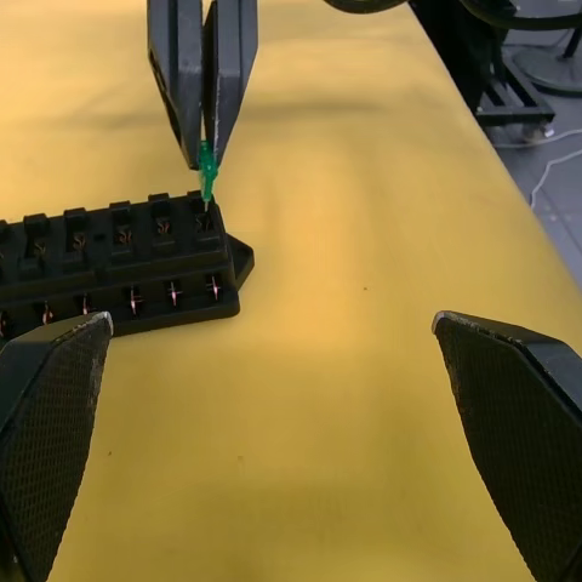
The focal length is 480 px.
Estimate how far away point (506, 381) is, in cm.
7.6
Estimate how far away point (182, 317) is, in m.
0.17
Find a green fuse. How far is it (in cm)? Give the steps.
Pixel: (207, 172)
Edges: (208, 146), (208, 203)
Apparent span = 203 - 146 = 57 px
Physical span ~ 1.9 cm
Depth = focal length * physical span / apparent span = 480 * 1.9 / 57 = 16.0 cm
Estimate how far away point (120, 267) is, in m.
0.16
